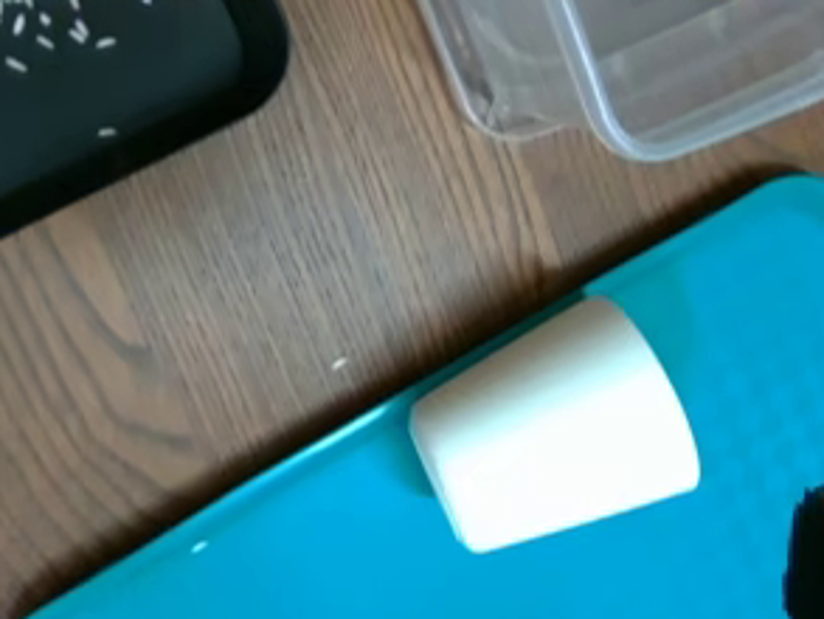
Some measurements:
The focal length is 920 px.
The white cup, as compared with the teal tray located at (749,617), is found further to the left in the image.
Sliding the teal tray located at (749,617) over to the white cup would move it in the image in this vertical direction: up.
